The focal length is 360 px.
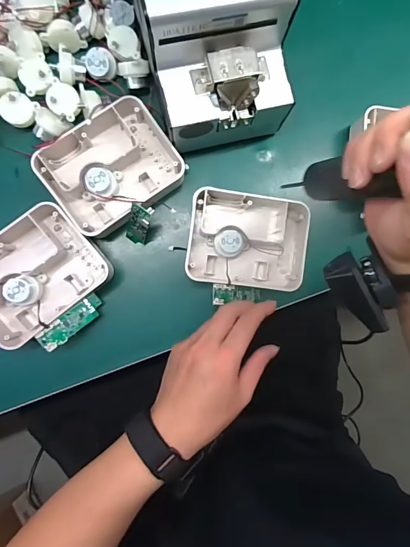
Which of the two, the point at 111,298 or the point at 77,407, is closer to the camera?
the point at 111,298

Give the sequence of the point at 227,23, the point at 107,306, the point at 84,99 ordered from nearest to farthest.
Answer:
the point at 227,23 → the point at 84,99 → the point at 107,306

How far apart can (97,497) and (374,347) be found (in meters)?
0.474

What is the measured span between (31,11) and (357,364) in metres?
0.640

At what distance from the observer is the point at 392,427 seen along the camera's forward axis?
0.564m

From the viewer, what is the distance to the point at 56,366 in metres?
0.416

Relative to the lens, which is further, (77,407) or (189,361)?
(77,407)

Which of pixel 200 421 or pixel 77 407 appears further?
pixel 77 407

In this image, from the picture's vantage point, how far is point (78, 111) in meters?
0.399

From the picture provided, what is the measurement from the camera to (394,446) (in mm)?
557

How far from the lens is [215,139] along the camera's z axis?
0.389 m

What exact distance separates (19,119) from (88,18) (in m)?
0.127

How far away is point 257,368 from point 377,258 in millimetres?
154

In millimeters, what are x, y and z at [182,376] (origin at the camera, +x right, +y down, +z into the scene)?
(-19, 91, 324)

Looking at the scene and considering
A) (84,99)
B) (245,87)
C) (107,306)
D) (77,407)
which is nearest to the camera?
(245,87)

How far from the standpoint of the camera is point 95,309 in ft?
1.339

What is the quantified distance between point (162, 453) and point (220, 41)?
0.375 metres

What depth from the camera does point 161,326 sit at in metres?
0.443

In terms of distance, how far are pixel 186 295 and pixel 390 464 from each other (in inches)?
17.33

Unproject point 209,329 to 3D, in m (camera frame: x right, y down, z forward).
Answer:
(0.006, 0.053, 0.338)

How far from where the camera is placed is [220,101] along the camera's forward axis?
34.9 cm

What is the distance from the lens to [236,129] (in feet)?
1.275

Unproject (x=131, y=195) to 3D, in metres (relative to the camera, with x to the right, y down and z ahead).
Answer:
(-0.080, -0.086, 0.416)
